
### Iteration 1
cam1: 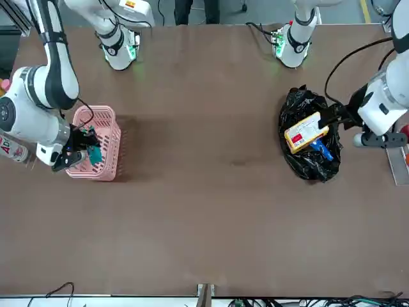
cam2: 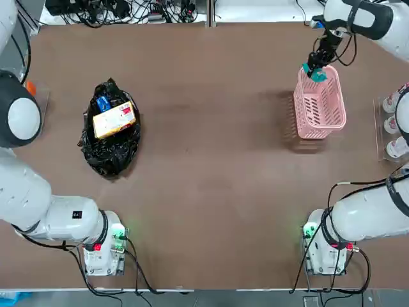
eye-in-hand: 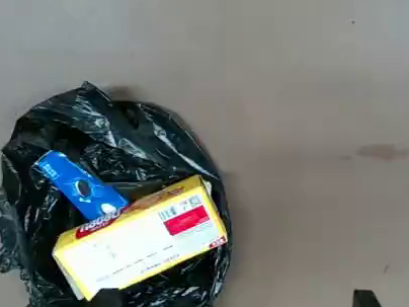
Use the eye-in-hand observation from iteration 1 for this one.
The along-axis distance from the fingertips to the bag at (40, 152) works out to 33.7 cm.

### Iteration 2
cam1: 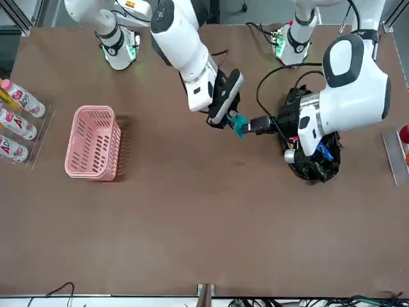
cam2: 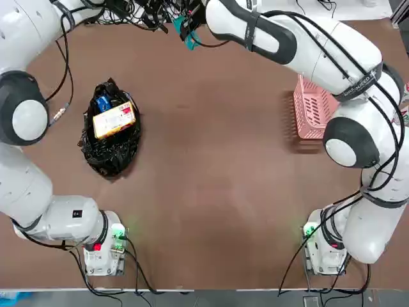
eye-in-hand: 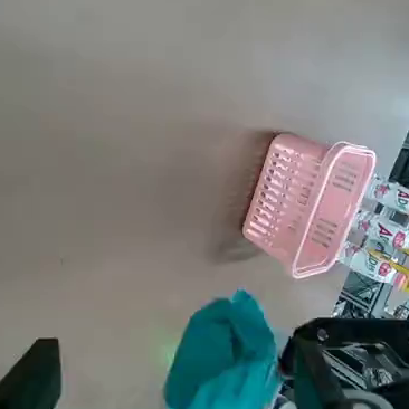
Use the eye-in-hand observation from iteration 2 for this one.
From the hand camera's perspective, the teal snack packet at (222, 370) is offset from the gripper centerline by 3.0 cm down.
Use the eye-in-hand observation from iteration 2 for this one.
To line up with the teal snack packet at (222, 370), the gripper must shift right.
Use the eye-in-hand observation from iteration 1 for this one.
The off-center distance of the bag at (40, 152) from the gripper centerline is 27.3 cm left.
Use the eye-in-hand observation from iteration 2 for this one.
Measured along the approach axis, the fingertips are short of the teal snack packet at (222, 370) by 4.1 cm.
